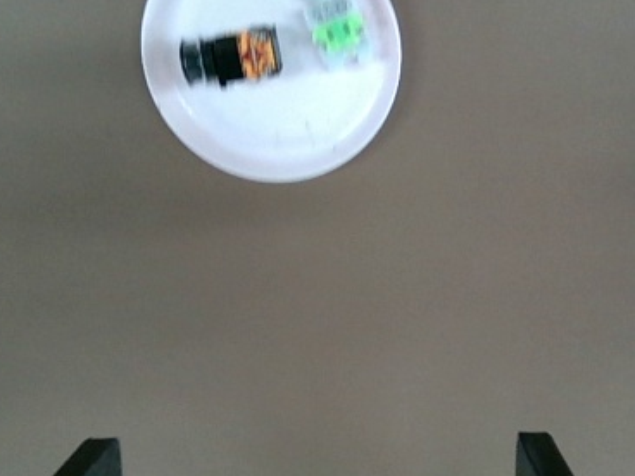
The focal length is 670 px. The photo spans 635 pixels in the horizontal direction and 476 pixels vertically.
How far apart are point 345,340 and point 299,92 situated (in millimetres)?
220

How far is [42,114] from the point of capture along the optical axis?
0.524m

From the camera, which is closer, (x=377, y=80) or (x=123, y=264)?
(x=377, y=80)

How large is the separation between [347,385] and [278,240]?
0.151 metres

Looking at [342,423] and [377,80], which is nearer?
[377,80]

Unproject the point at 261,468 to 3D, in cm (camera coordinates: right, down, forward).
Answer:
(-5.2, 21.7, 65.2)

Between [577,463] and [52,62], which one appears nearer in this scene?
[52,62]

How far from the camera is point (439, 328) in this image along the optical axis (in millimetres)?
572

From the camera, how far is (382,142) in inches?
20.00

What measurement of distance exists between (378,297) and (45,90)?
308mm

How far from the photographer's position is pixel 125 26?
1.606 ft

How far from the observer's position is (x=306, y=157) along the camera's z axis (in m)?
0.512

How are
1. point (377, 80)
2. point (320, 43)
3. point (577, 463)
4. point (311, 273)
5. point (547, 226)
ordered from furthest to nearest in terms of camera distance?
point (577, 463) > point (311, 273) > point (547, 226) > point (377, 80) > point (320, 43)

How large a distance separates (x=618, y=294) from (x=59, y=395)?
50.3cm

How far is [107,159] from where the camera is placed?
0.535 metres

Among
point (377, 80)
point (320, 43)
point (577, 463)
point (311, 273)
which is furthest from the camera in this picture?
point (577, 463)

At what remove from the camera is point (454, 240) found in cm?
53.6

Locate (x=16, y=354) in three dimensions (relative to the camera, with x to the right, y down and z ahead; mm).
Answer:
(-266, 103, 620)

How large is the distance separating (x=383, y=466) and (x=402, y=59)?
0.380 m

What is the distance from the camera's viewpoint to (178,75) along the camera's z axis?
49.5 centimetres

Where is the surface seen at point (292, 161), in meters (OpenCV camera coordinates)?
(-0.019, -0.059, 0.514)

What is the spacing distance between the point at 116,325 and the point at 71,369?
0.220 feet

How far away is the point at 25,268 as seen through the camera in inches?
22.91
